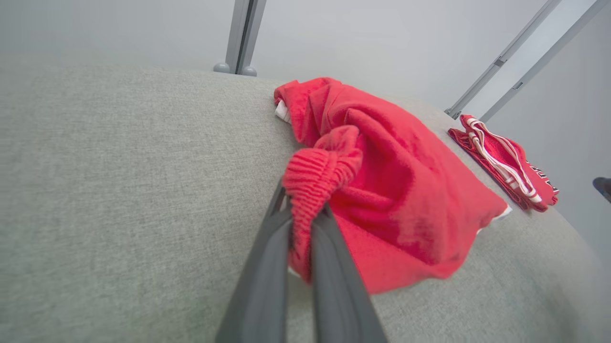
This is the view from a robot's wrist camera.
Find which of point column 520, row 108 and point column 169, row 175 lies farther from the camera. Answer: Point column 520, row 108.
Q: distance between point column 169, row 175 and point column 118, row 14? Answer: Roughly 462 mm.
Judging from the image, how far is point column 372, row 70 from point column 520, row 108? Answer: Roughly 679 mm.
